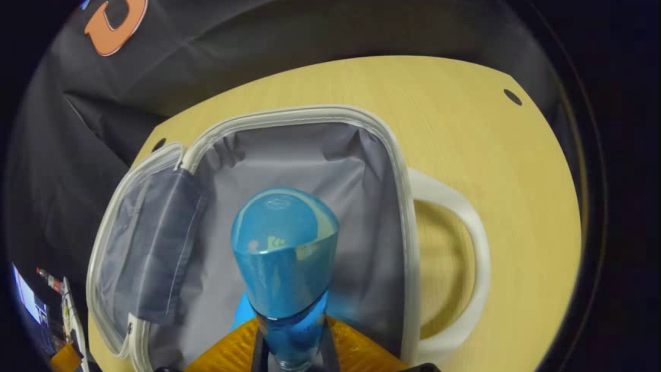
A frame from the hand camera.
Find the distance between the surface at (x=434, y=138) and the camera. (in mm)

325

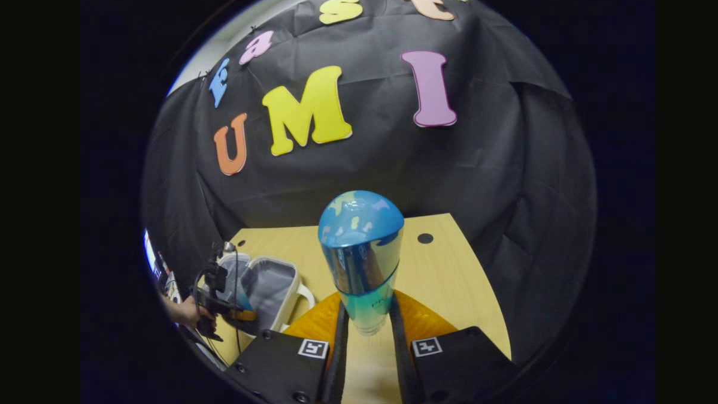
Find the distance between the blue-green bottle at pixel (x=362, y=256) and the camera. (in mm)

68

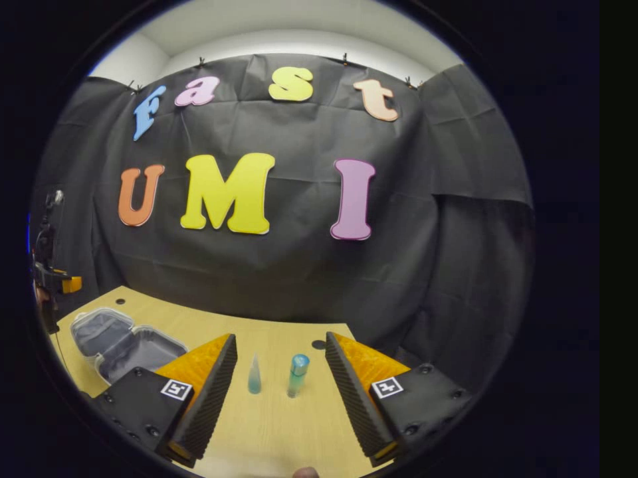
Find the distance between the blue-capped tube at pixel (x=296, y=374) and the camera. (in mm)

378

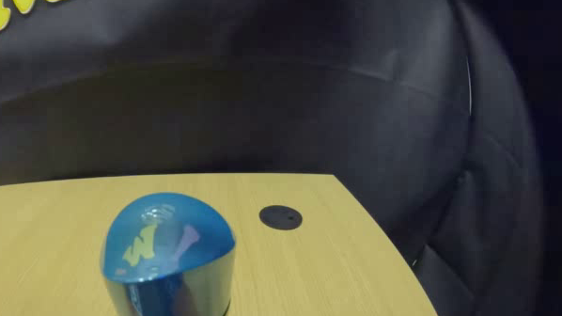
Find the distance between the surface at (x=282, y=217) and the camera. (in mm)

394

